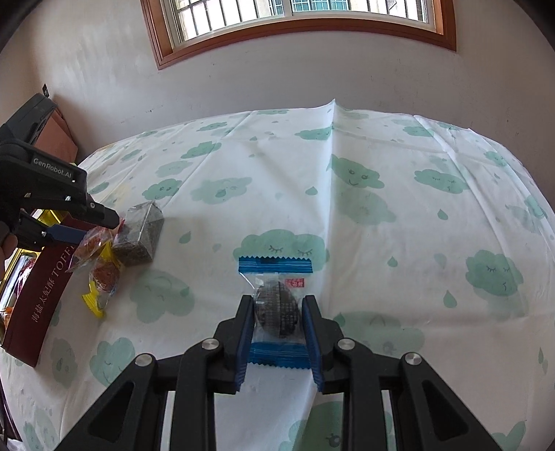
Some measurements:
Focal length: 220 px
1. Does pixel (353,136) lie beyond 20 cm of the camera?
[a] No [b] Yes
[b] Yes
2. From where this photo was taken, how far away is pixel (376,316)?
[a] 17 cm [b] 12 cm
[b] 12 cm
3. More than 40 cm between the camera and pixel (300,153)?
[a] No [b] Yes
[a] No
